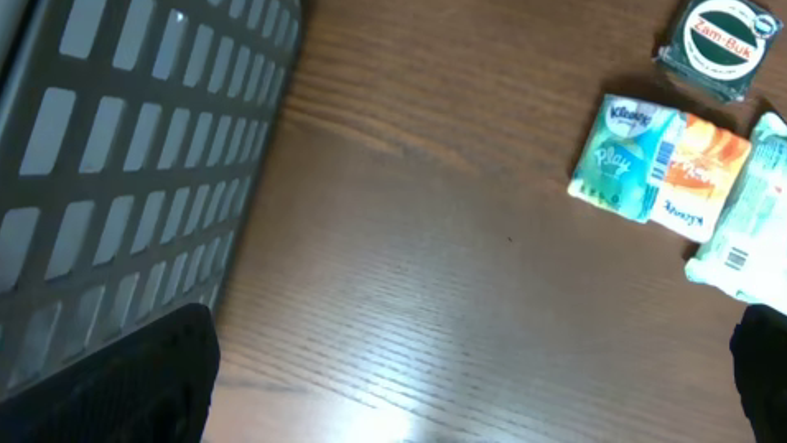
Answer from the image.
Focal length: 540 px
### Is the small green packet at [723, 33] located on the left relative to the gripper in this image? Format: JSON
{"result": false}

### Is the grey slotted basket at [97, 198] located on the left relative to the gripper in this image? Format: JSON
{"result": true}

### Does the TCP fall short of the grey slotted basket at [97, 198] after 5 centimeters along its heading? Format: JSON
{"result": true}

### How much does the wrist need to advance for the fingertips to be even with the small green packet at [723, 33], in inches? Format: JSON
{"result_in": 11.2}

